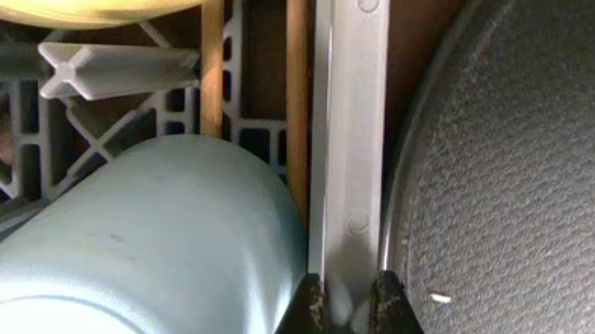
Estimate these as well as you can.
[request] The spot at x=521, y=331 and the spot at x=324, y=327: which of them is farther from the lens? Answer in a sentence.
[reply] I think the spot at x=521, y=331.
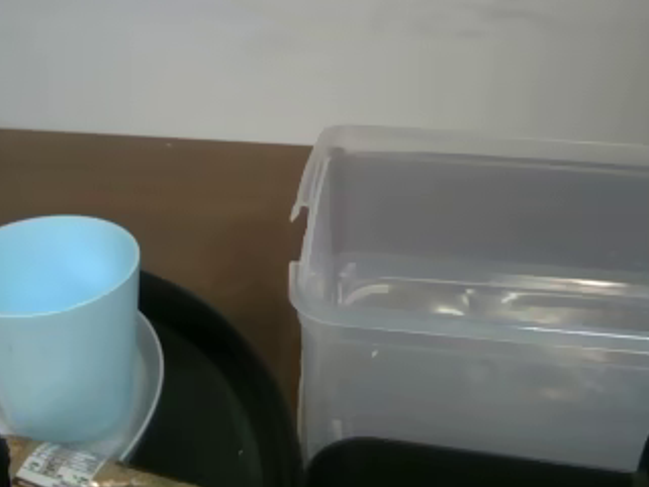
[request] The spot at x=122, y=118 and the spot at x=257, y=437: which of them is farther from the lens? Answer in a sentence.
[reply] I think the spot at x=122, y=118.
